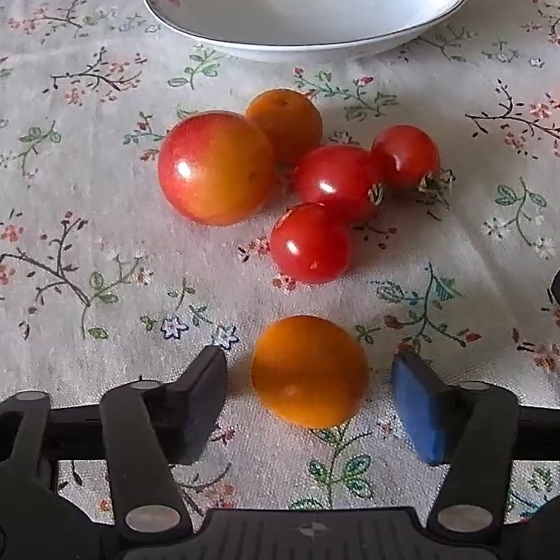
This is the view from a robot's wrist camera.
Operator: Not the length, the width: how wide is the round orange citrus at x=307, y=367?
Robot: 32 millimeters, roughly.
